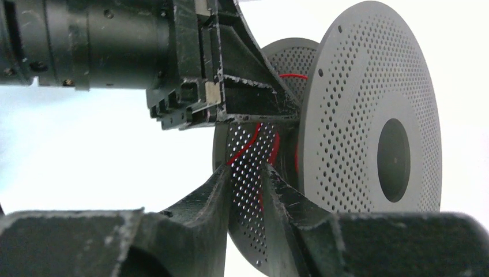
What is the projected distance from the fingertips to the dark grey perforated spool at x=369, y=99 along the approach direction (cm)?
2.4 cm

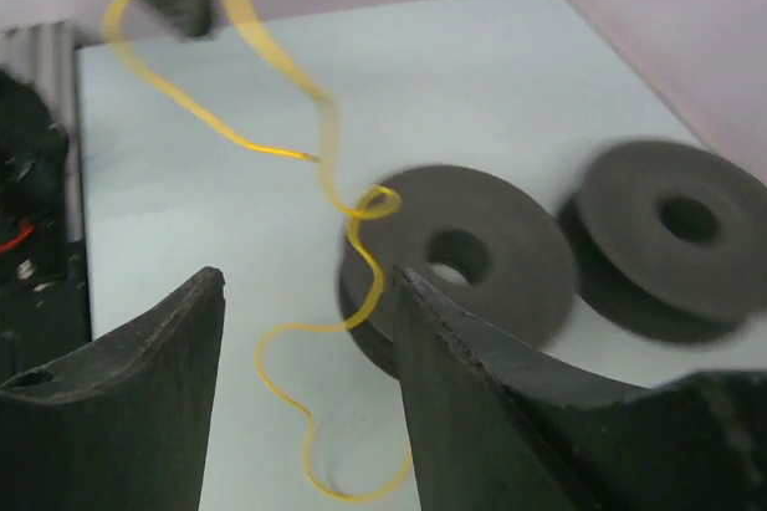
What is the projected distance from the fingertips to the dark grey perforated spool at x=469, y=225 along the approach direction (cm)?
20.9 cm

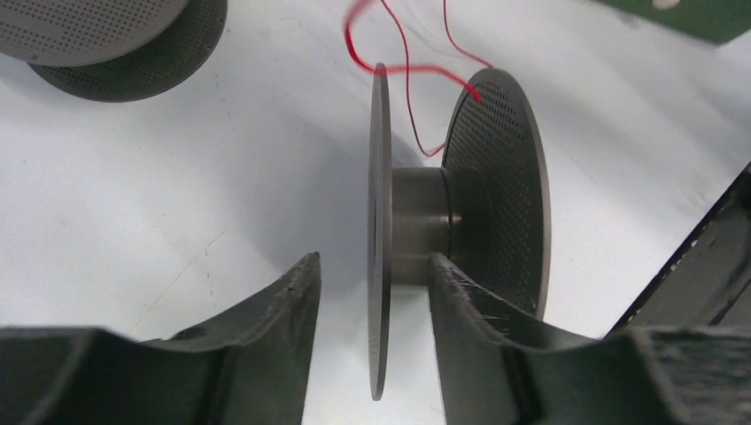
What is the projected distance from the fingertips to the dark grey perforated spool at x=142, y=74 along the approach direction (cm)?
24.2 cm

